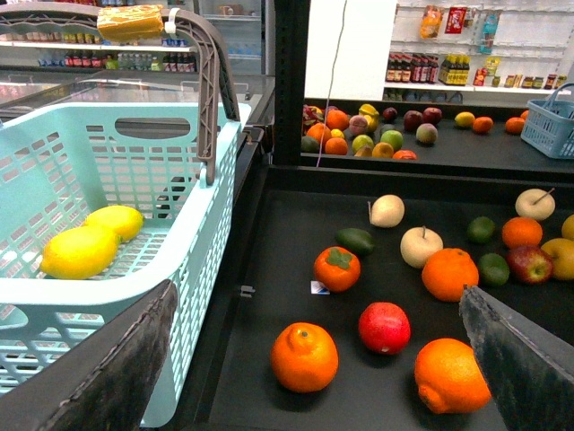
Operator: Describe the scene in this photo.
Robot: Assorted round fruits in orange, red, green and cream are spread across a dark display surface in what looks like a store. A pale basket with a raised handle stands on the left with yellow fruit inside, and dark gripper fingers reach in from both lower sides. Shelves of bottles and other goods fill the background.
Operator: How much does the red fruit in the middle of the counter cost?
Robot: Can't tell from the photo.
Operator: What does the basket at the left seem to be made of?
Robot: Plastic.
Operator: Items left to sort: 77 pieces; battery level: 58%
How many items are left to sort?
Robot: 77 pieces.
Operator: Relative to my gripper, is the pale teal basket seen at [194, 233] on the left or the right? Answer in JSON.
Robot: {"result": "left"}
